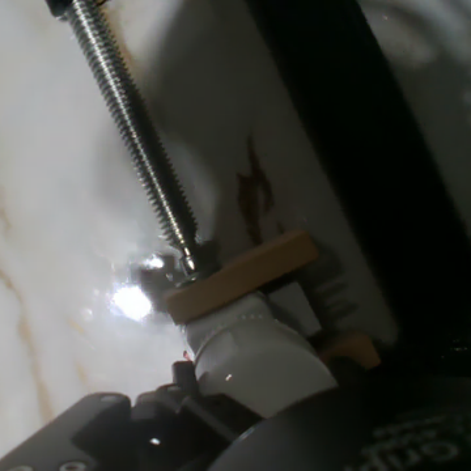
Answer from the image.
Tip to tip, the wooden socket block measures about 6.9 cm.
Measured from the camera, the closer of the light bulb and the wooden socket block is the light bulb.
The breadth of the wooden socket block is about 1.6 cm.
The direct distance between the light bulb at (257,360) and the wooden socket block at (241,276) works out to 6.7 cm.
